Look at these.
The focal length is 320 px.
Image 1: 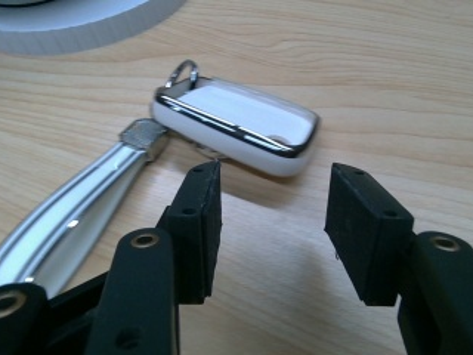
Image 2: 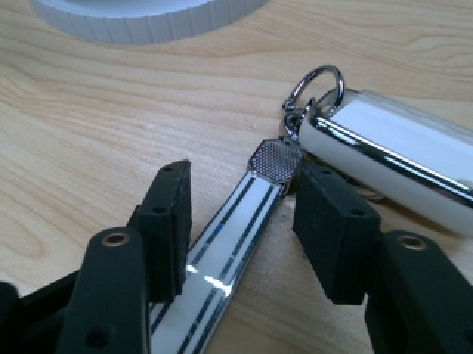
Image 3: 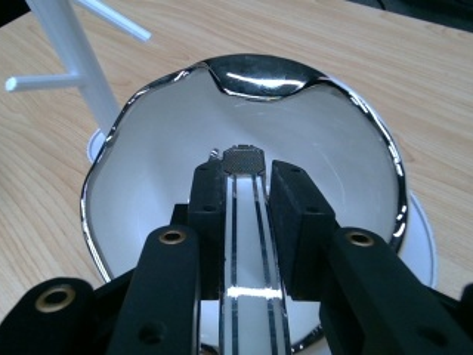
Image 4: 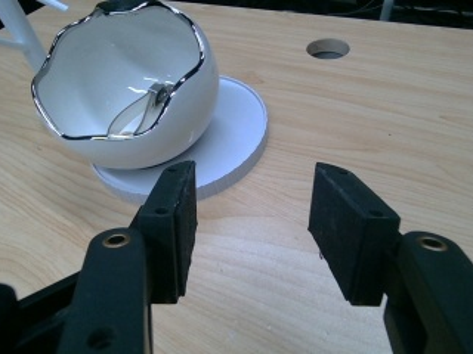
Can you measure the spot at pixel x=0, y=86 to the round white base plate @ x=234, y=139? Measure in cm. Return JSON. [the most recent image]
{"estimate_cm": 34.7}
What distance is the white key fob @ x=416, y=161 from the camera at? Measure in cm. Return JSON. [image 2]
{"estimate_cm": 9.8}
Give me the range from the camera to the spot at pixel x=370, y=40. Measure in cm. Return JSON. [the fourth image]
{"estimate_cm": 38.8}
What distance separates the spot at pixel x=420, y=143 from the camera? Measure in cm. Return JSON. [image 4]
{"estimate_cm": 27.2}
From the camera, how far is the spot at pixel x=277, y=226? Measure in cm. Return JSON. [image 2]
{"estimate_cm": 11.4}
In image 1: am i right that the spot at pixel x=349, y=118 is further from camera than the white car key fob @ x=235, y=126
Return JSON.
{"estimate": true}
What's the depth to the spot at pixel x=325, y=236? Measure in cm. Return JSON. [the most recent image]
{"estimate_cm": 9.6}
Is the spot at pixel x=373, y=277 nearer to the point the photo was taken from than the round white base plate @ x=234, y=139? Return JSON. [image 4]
{"estimate": true}
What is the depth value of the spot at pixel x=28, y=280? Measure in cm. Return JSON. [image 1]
{"estimate_cm": 10.4}
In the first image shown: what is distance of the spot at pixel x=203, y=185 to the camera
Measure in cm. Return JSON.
{"estimate_cm": 8.5}
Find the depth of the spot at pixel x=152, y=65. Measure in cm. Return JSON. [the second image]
{"estimate_cm": 15.1}
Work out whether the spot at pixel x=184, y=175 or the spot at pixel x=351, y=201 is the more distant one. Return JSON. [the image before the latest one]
{"estimate": "spot at pixel x=184, y=175"}
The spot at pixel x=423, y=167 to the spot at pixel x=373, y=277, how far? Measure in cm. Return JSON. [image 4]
{"estimate_cm": 21.1}
